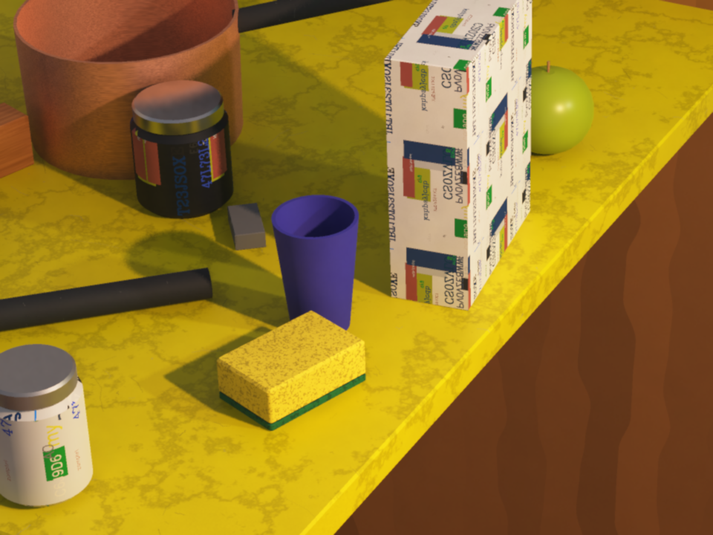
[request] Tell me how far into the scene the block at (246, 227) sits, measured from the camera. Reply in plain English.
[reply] 5.9 feet.
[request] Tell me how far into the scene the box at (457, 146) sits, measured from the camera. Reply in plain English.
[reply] 5.4 feet.
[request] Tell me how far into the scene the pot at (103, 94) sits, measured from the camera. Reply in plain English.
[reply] 6.1 feet.
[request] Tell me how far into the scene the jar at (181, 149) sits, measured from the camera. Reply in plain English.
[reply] 5.9 feet.
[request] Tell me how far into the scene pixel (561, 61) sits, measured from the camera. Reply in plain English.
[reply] 6.8 feet.
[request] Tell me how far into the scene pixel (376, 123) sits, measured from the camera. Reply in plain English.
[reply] 6.5 feet.
